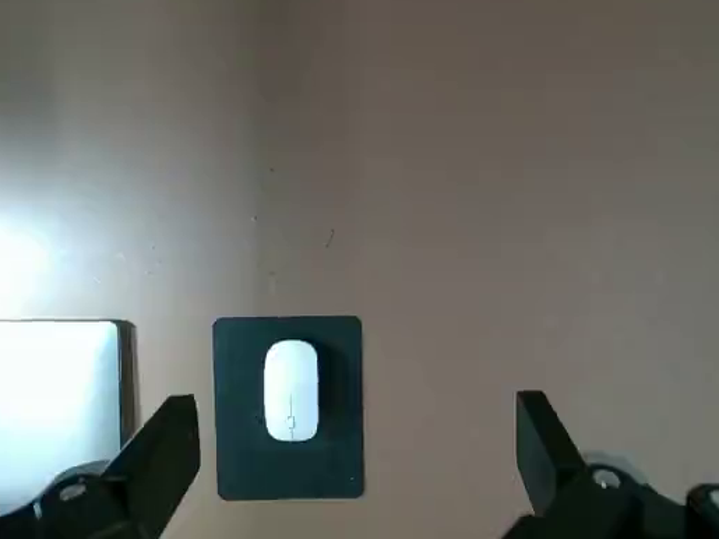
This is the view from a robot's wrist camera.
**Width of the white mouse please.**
5.6 cm

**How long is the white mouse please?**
10.8 cm

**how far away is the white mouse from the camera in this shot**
56.6 cm

